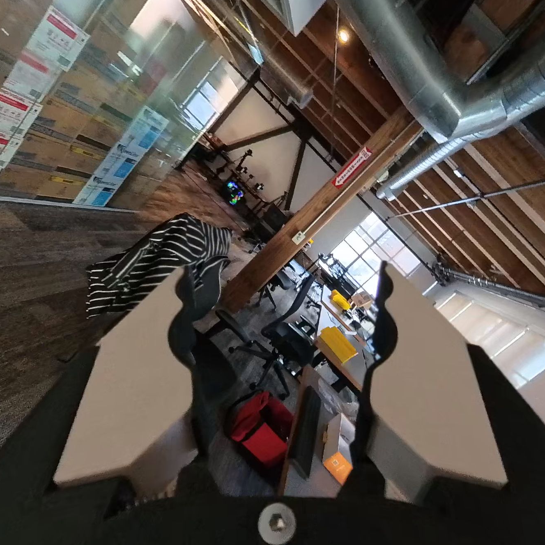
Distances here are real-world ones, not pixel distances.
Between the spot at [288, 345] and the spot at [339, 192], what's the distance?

1.61m

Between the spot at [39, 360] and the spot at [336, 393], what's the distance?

1.53m

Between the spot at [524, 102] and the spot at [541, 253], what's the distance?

3.16m

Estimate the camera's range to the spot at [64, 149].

2.38m

